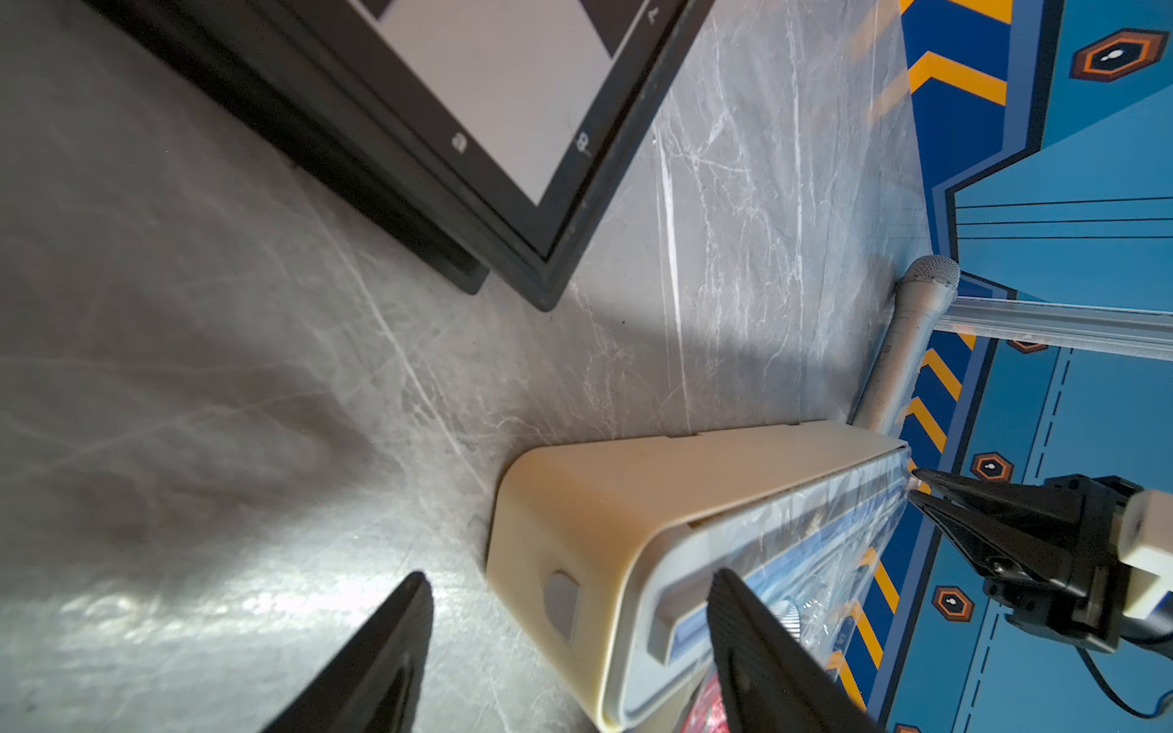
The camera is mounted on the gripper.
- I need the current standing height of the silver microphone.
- Its top is 0.041 metres up.
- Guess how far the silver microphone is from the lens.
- Approximately 0.408 metres.
